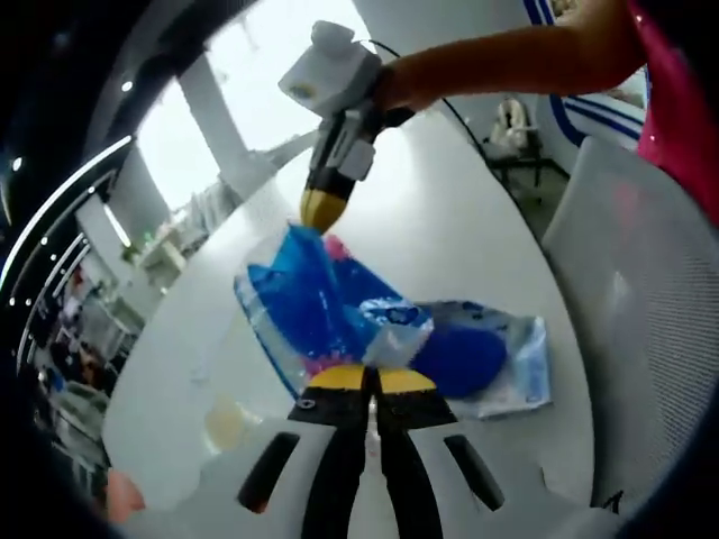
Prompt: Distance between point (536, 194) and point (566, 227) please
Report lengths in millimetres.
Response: approx 1609 millimetres

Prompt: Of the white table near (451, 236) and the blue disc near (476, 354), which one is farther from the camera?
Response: The white table is the farther one.

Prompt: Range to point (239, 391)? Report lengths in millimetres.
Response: It's 290 millimetres away.

